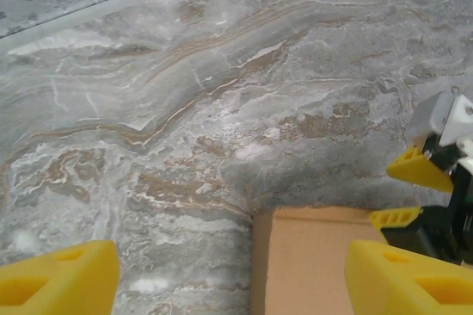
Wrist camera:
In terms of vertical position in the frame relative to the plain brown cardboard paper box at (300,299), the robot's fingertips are further up.
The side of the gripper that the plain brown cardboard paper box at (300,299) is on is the right.
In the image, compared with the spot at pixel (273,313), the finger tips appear higher.
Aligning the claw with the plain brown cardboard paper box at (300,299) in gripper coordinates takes 3 in right and 8 in down.
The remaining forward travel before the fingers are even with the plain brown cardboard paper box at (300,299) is 6 in.
